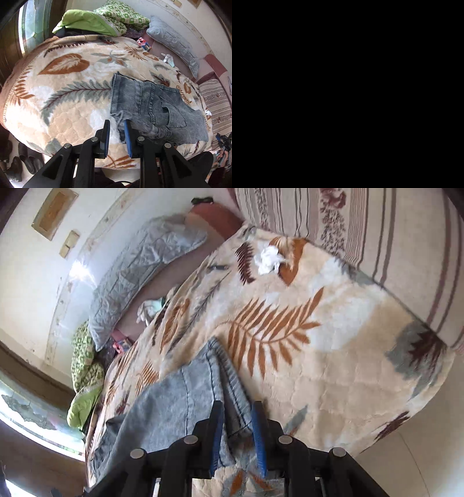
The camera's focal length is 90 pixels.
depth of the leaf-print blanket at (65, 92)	7.3 inches
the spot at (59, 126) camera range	5.8 inches
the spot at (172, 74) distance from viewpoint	20.3 inches
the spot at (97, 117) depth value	7.3 inches
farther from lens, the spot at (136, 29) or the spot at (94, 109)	the spot at (136, 29)
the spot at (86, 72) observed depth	9.6 inches
